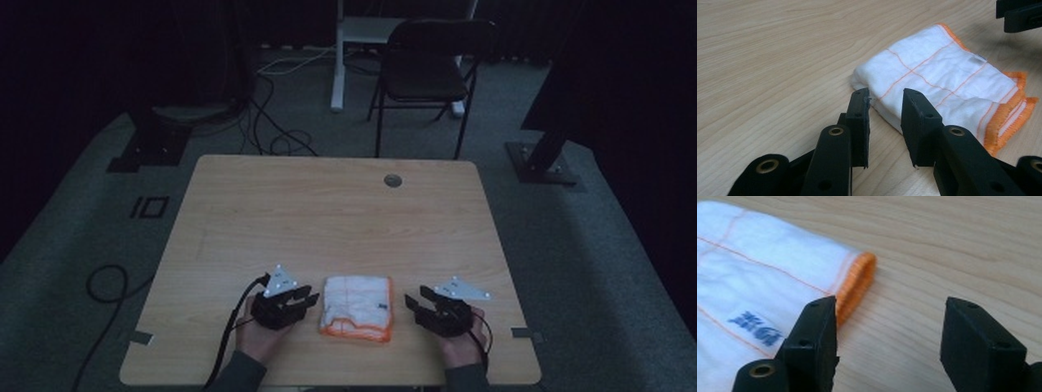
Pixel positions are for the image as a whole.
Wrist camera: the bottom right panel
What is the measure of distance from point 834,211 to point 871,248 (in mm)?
52

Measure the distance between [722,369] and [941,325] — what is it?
0.106 m

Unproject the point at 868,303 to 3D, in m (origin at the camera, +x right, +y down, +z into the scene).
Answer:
(-0.001, 0.006, 0.169)

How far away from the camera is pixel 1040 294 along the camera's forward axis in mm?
162

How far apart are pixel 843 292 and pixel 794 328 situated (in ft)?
0.267

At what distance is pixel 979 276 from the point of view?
174 millimetres

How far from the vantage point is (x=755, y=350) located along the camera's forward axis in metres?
0.126

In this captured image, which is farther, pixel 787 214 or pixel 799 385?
pixel 787 214

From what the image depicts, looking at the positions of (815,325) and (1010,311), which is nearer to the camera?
(815,325)

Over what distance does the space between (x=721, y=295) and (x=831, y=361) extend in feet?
0.329

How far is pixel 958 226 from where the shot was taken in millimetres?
203

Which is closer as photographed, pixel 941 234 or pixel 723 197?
pixel 941 234

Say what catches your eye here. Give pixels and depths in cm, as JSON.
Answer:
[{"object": "cloth", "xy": [708, 302], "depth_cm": 15.7}]

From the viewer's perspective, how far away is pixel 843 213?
225 millimetres

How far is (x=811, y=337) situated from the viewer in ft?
0.245

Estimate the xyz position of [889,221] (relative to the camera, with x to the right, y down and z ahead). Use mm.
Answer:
(14, -51, 214)

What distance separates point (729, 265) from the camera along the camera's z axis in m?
0.181

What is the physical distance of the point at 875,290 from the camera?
0.175 metres
